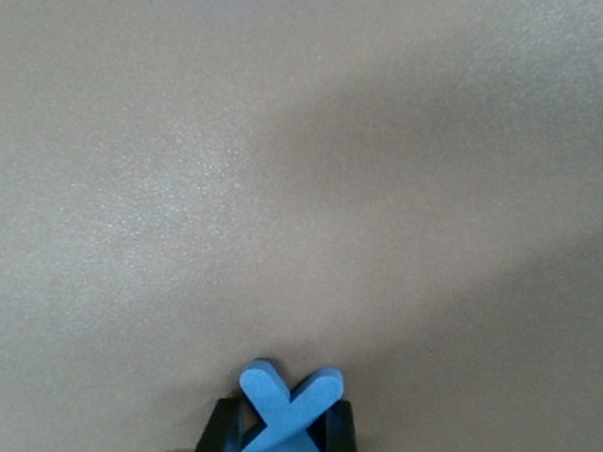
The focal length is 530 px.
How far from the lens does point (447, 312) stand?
15.2 cm

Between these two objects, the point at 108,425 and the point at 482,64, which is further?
the point at 108,425

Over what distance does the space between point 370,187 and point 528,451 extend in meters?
0.09

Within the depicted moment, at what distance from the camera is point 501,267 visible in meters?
0.15

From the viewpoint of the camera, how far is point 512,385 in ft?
0.50

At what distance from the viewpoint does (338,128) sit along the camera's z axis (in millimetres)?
150

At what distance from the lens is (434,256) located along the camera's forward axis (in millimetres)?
151

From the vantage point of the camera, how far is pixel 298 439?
15.3 cm

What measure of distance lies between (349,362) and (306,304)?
0.02 m

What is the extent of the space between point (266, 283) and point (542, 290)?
0.08 meters

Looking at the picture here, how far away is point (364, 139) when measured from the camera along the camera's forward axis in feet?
0.49

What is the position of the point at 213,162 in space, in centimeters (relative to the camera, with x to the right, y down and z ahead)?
(-2.5, -1.8, 15.4)

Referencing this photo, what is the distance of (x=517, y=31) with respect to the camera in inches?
5.63

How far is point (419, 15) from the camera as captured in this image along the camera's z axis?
145 mm

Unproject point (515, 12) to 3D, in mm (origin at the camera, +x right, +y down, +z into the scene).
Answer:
(58, -58, 143)

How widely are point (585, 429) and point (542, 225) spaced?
0.06m

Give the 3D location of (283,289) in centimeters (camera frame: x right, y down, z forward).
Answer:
(-0.5, 1.9, 15.5)

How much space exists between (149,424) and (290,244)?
73mm

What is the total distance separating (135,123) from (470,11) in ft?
0.32
